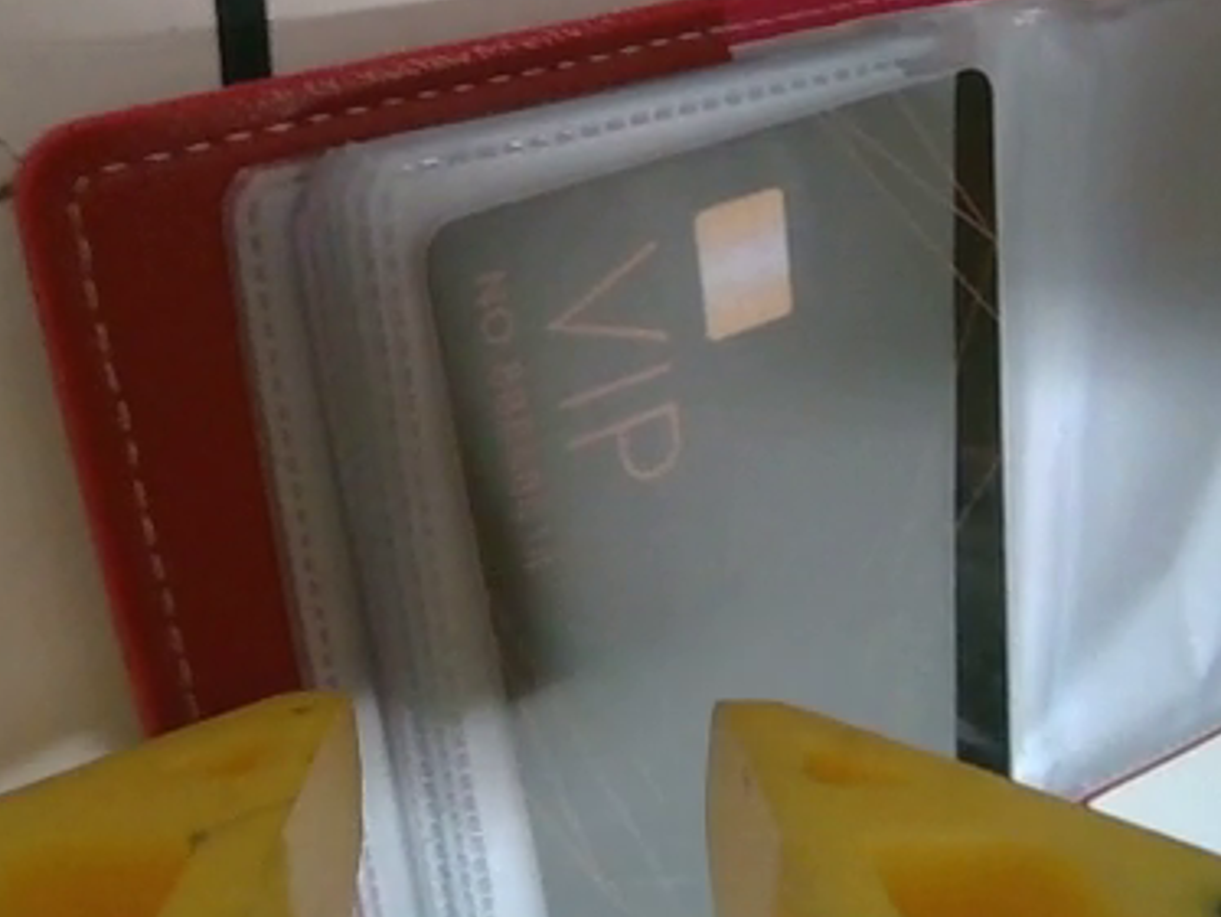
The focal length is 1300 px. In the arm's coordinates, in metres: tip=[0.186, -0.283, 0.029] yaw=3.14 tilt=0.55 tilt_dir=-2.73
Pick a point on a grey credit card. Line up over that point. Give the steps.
Grey credit card: pixel (736, 478)
Going straight down, the gripper lands at: (481, 702)
Offset right in the picture ≈ 0.024 m
Offset up in the picture ≈ 0.014 m
Picture right, in the arm's axes = (cos(yaw), sin(yaw)) = (cos(3.14), sin(3.14)) = (-1.000, 0.002)
Picture up, in the arm's axes = (-sin(yaw), cos(yaw)) = (-0.002, -1.000)
Move = offset right × picture right + offset up × picture up = 0.024 × (-1.000, 0.002) + 0.014 × (-0.002, -1.000) = (-0.024, -0.014) m
Target = tip + move = (0.186, -0.283) + (-0.024, -0.014) = (0.162, -0.297) m
Length of the move = √((-0.024)² + (-0.014)²) = 0.028 m
Lined up before moving (within 0.02 m)? 0.028 ≥ 0.02, so no
